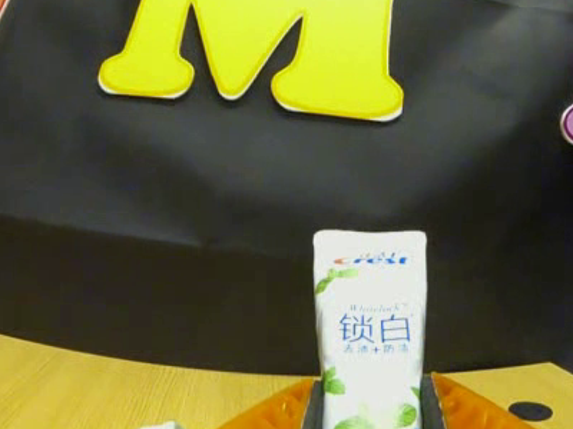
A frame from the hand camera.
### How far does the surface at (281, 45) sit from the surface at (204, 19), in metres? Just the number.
0.099

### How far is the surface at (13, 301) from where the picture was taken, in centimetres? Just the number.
46.9

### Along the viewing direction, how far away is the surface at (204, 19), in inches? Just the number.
19.0

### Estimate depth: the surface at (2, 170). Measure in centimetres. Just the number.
45.2

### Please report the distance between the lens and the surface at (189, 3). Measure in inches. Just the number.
18.9

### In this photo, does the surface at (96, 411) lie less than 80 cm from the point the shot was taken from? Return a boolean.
true

